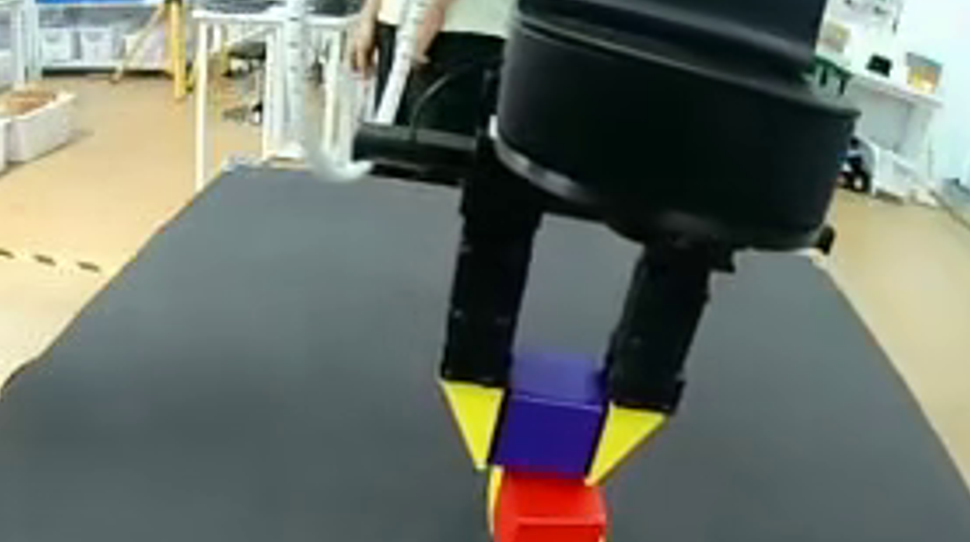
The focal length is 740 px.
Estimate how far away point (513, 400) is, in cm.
22.7
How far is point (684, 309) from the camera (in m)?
0.21
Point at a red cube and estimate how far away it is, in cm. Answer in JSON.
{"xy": [548, 522], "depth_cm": 23.3}
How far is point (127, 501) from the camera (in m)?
0.36
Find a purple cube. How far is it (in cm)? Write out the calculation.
Pixel: (555, 400)
Endpoints: (541, 469), (566, 356)
Size in the image = √((566 − 541)² + (469 − 356)²) = 116 px
Physical size ≈ 3.8 cm
Distance = focal length × physical size / size in the image = 740 × 3.8 / 116 = 24.2 cm
